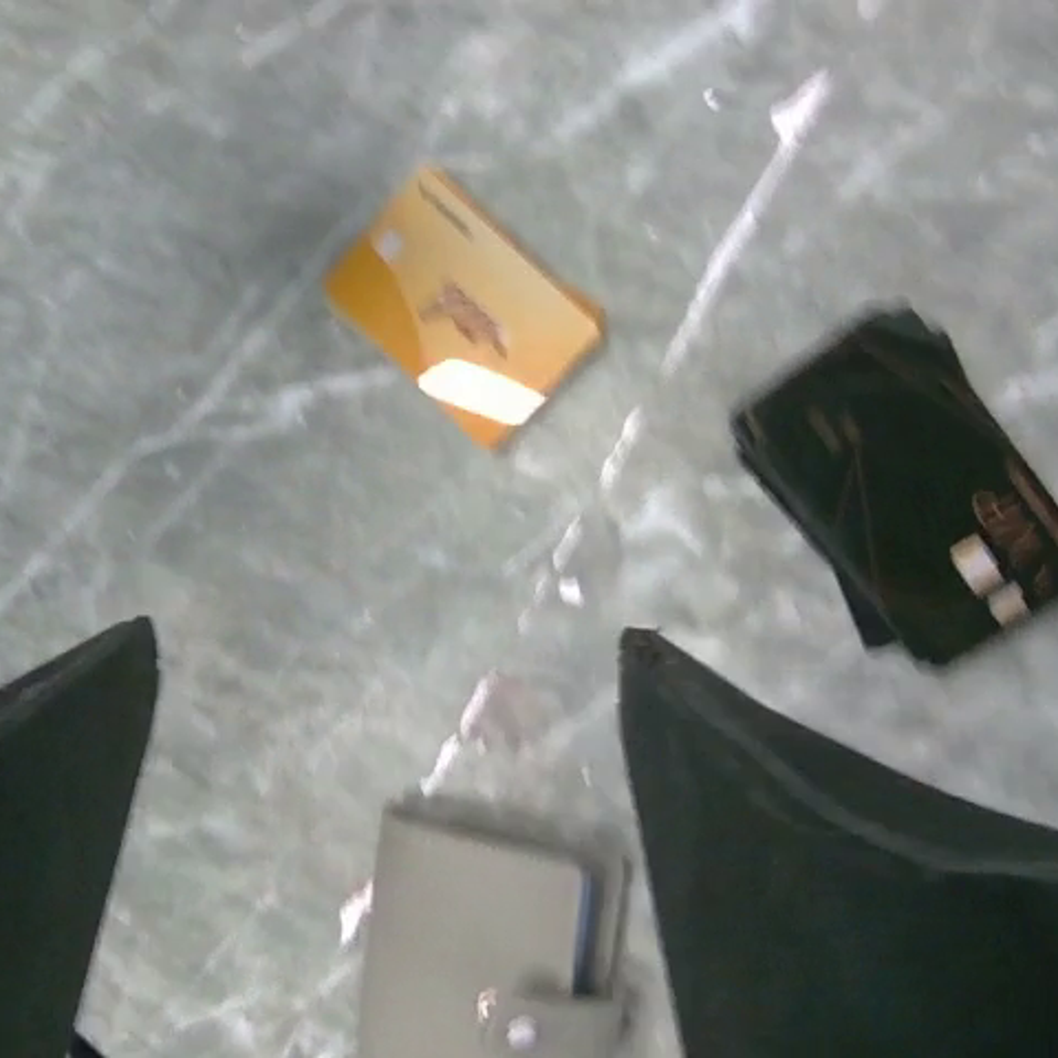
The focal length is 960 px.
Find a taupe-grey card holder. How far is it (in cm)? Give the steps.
Position in the image: (494, 915)
Edge pixels: (369, 932), (618, 932)
Span in pixels = 618 - 369 = 249 px
True span ≈ 8.4 cm
Depth = focal length * true span / span in pixels = 960 * 8.4 / 249 = 32.4 cm
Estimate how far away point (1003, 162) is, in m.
0.273
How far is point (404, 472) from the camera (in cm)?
33.5
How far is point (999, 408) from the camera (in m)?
0.274
